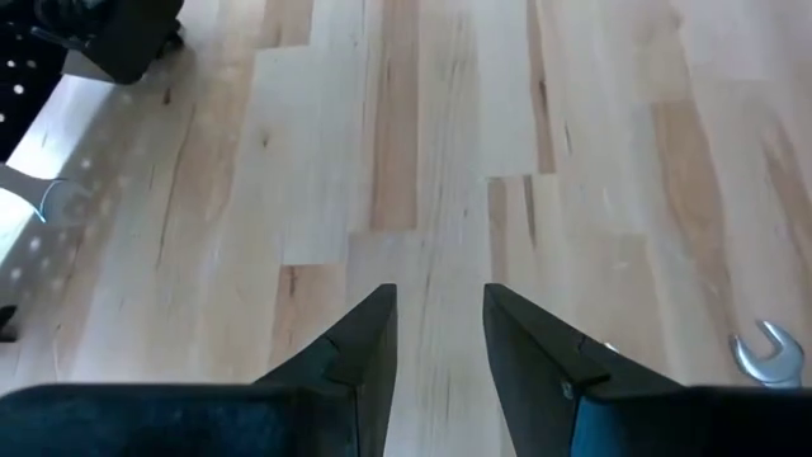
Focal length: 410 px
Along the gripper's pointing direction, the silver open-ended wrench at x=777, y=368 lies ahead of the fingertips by 70 mm.
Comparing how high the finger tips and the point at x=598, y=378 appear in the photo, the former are higher.
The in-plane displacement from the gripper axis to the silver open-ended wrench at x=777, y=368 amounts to 172 mm right and 77 mm down.
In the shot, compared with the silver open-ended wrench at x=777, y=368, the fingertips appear higher.
